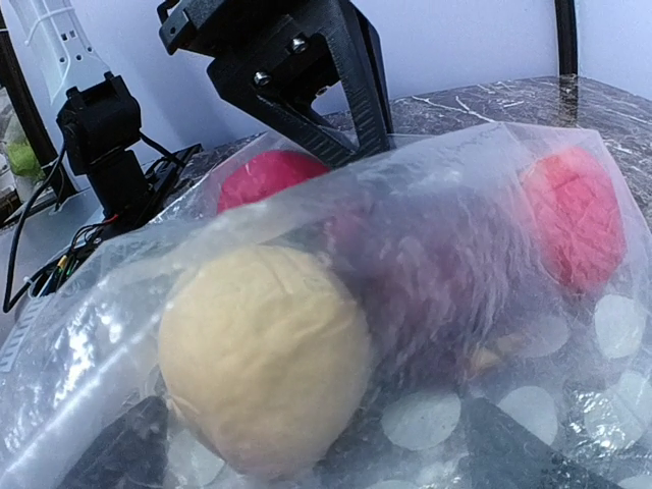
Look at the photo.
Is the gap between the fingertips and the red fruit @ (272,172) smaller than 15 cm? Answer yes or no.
yes
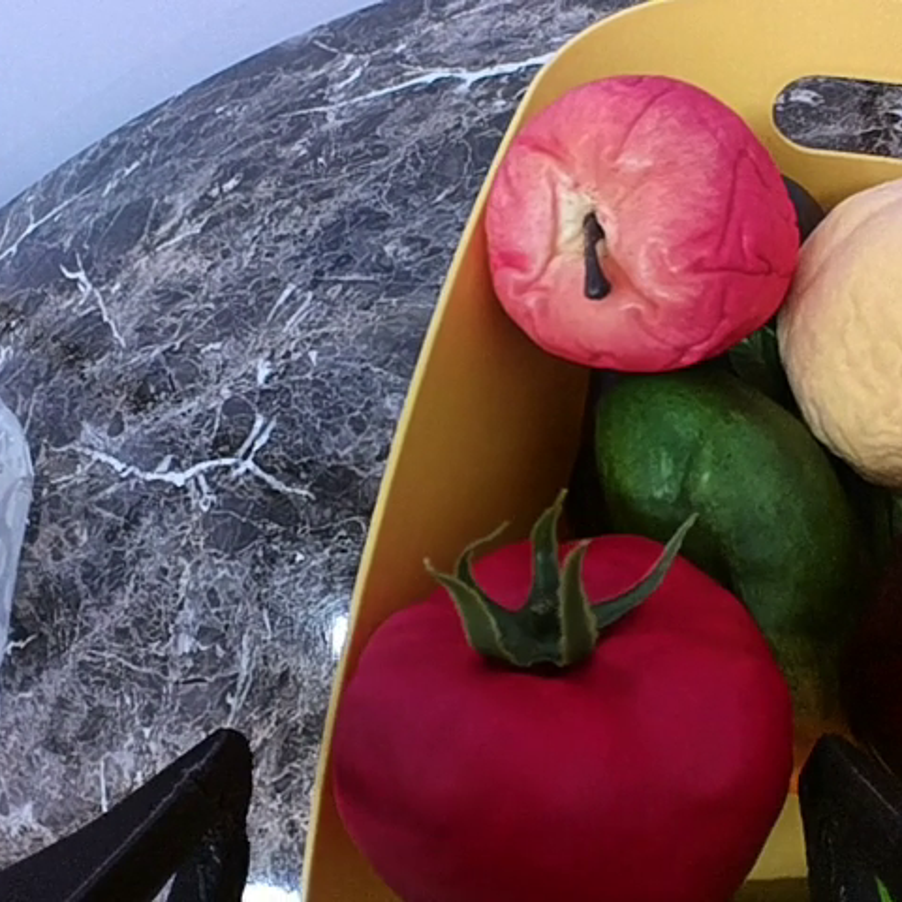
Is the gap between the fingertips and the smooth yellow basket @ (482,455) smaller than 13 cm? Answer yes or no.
yes
